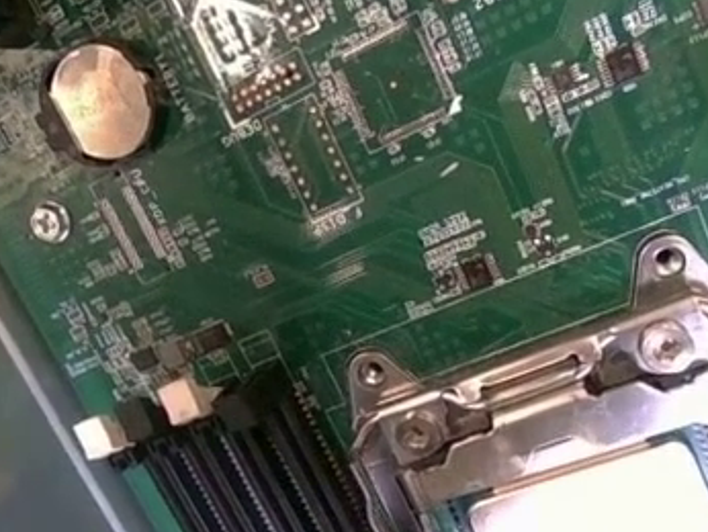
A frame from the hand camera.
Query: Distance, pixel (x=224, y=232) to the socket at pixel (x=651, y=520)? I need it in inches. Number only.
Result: 3.7
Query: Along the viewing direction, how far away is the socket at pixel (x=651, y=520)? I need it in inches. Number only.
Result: 5.5
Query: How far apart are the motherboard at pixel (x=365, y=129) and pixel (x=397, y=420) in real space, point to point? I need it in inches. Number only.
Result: 2.1
